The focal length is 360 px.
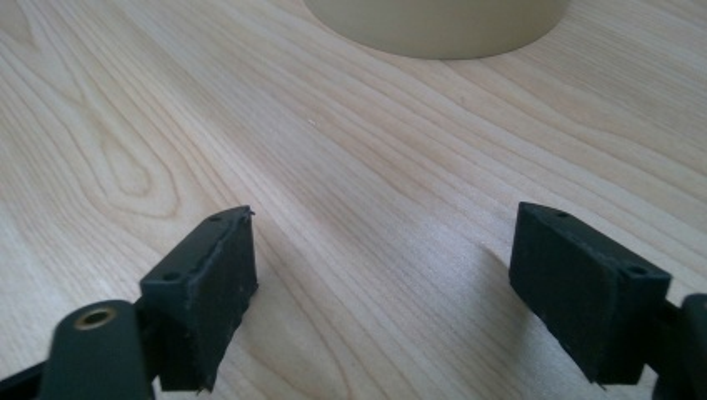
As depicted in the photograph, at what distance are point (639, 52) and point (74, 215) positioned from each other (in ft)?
0.73

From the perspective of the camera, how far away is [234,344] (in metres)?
0.10

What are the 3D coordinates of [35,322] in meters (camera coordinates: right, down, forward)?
(-0.086, 0.033, 0.097)

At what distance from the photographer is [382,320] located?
9.8 centimetres

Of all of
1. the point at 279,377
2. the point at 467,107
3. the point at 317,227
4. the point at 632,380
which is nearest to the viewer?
the point at 632,380

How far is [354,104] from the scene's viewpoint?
13.8 cm

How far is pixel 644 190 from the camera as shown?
11.8 cm

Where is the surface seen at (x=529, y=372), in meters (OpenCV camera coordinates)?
(0.045, 0.044, 0.092)

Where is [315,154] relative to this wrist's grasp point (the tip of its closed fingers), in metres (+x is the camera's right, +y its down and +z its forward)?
(-0.022, -0.022, 0.014)

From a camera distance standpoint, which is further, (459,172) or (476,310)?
(459,172)

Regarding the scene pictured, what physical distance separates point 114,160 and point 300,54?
8.2 centimetres

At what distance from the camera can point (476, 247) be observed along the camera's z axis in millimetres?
109

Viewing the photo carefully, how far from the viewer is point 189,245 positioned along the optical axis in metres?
0.07

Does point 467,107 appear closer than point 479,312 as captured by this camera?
No

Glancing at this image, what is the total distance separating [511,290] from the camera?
10.2 centimetres

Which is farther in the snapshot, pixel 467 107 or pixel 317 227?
pixel 467 107

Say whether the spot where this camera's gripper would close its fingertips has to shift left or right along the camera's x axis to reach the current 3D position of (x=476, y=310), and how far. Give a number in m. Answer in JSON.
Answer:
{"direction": "right", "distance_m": 0.025}

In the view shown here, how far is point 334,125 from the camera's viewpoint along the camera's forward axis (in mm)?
133

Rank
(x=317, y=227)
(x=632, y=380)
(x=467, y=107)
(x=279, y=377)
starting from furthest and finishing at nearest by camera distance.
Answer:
(x=467, y=107)
(x=317, y=227)
(x=279, y=377)
(x=632, y=380)

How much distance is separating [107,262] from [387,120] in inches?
3.99

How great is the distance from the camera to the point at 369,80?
14.4 centimetres

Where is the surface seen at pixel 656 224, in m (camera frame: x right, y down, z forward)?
(0.095, 0.008, 0.112)

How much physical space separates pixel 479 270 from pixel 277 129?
8.3 cm

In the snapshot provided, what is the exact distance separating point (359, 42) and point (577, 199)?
0.341 feet

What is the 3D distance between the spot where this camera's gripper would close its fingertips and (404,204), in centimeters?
1.0

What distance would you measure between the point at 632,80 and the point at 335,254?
13.7 cm

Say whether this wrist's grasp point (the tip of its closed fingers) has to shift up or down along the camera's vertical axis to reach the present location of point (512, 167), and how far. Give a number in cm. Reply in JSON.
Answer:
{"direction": "up", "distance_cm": 1.7}
